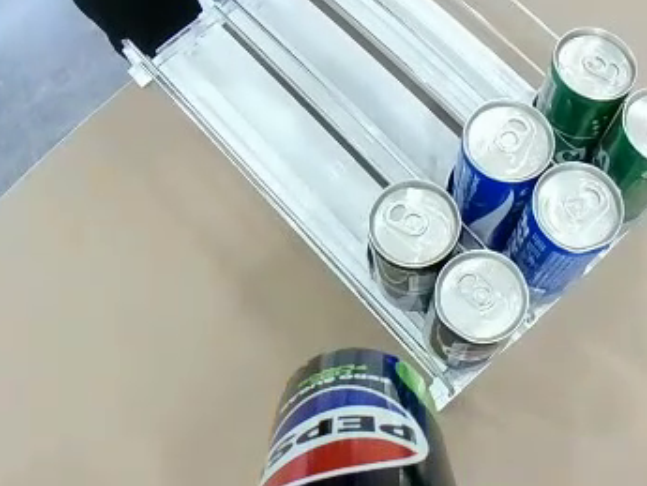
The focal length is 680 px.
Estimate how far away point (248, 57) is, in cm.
52.7
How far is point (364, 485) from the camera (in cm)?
12.0
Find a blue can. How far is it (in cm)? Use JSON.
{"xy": [505, 152], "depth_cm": 35.7}
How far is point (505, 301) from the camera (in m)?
0.36
